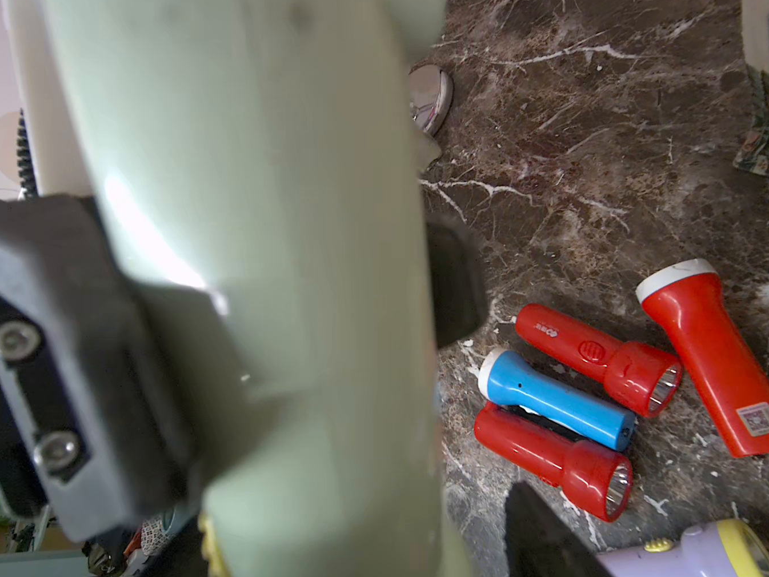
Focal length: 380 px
[request] Is the red flashlight near (637,372) left or right of the gripper, and by how much?
1) right 18.3 centimeters
2) left 18.3 centimeters
[reply] 1) right 18.3 centimeters
[request] Tell me the along-axis distance from the gripper's tips to the red flashlight near (637,372).
1) 10.6 centimeters
2) 15.3 centimeters
[reply] 2) 15.3 centimeters
